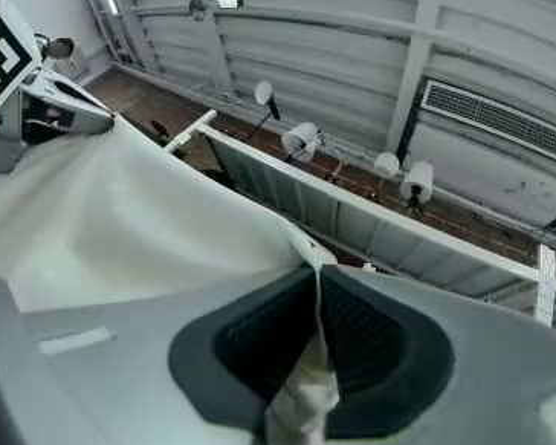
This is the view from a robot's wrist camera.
### From the camera, how far is the point at x=498, y=193? (Unit: feet)
roughly 3.7 feet

### Find the depth of the point at x=124, y=98. (Unit: feet)
roughly 9.5 feet

### Judge whether the point at x=315, y=213 lies more than 3 feet away from the camera.
yep

